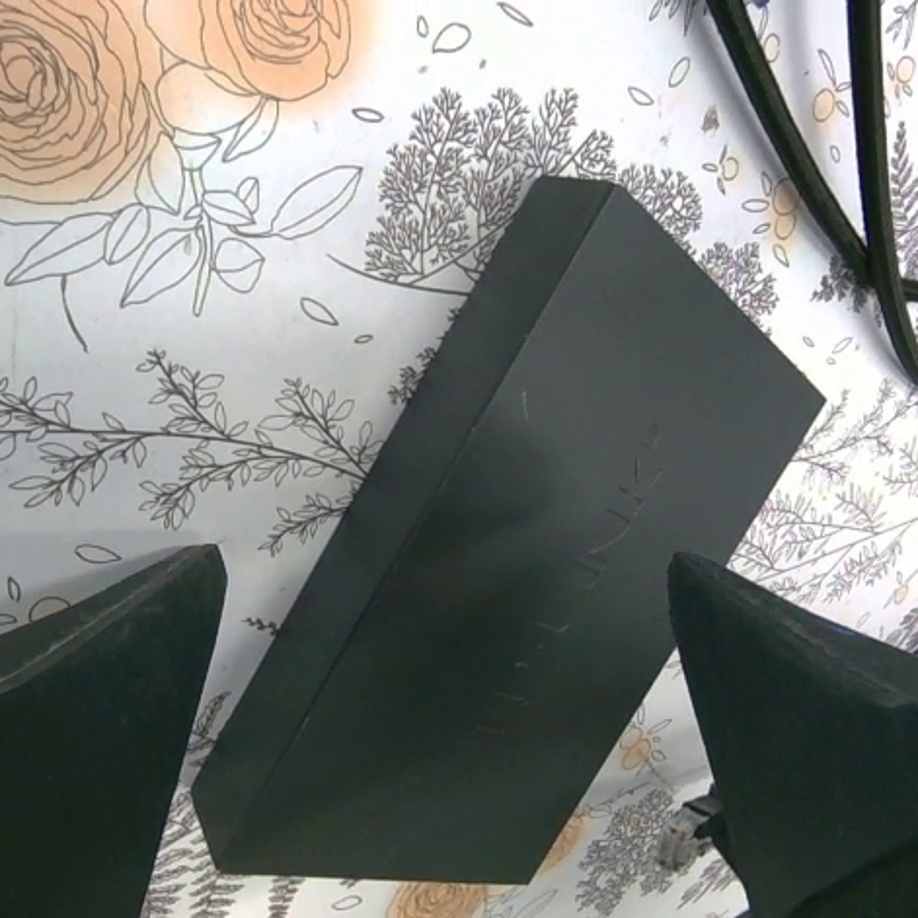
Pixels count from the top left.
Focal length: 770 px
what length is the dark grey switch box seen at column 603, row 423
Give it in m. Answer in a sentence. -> The estimated length of the dark grey switch box seen at column 603, row 423 is 0.156 m.
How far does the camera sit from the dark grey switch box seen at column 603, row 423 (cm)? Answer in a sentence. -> The estimated depth of the dark grey switch box seen at column 603, row 423 from the camera is 16.3 cm.
